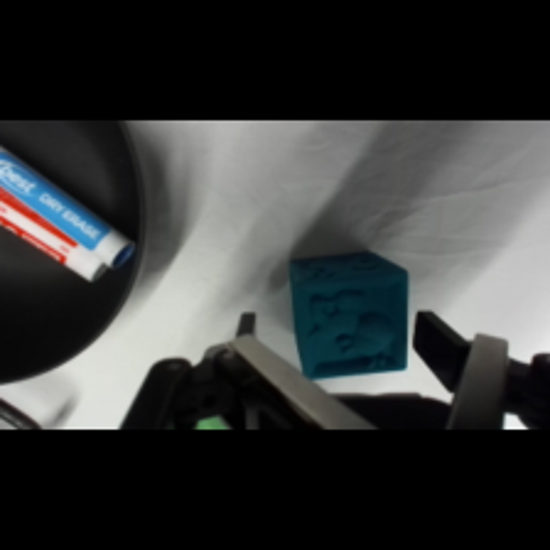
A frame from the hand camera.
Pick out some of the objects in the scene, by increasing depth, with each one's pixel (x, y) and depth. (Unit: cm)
1. teal cube: [349, 313]; 15.0 cm
2. blue dry erase marker: [23, 182]; 15.2 cm
3. black plate: [50, 315]; 17.2 cm

